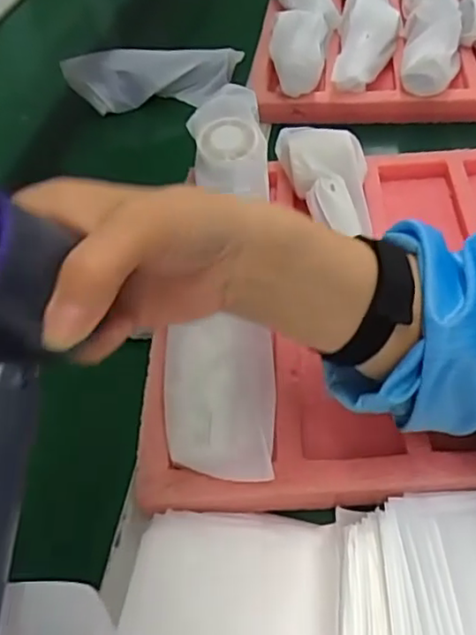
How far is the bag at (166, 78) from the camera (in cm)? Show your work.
Edges: (60, 69), (244, 55)
Real size ≈ 22.3 cm
Size in pixels = √((244 - 60)² + (69 - 55)²) = 185 px
Focal length ≈ 620 px
Distance from the camera = focal length · real size / size in pixels = 620 · 22.3 / 185 = 74.7 cm
